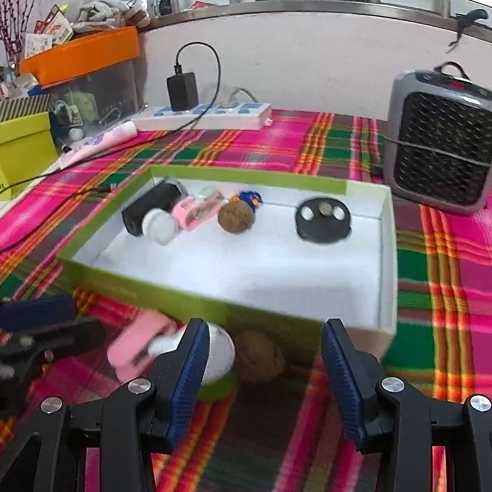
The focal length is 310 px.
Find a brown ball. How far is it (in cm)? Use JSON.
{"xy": [260, 361], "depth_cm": 14.8}
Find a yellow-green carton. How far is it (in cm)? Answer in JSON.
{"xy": [8, 152], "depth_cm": 34.2}
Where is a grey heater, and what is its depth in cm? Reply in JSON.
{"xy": [445, 130], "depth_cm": 22.0}
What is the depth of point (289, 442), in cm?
13.5
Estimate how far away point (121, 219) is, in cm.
27.2
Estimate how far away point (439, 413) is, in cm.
6.6
